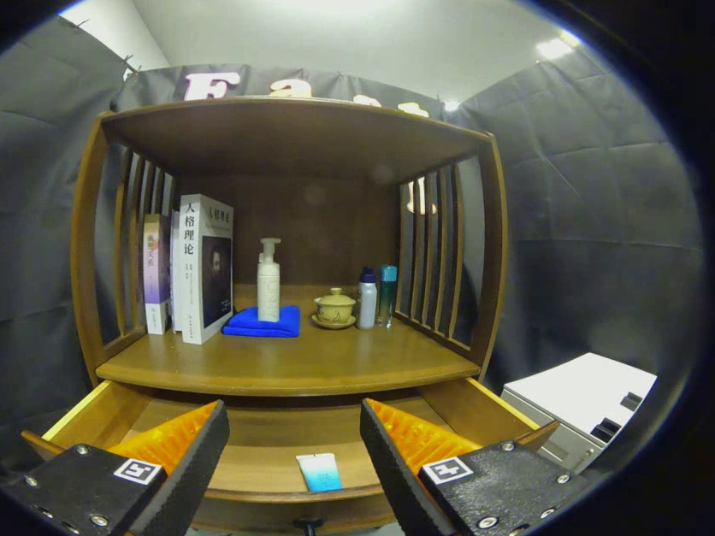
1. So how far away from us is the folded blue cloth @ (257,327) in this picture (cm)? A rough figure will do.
46 cm.
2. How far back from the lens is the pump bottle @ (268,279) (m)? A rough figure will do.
0.51 m.
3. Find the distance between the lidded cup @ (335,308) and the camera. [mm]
527 mm.
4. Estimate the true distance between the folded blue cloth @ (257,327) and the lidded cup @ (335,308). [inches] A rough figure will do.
6 in.
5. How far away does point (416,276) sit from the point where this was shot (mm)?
594 mm.
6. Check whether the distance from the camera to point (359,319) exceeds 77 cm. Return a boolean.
False
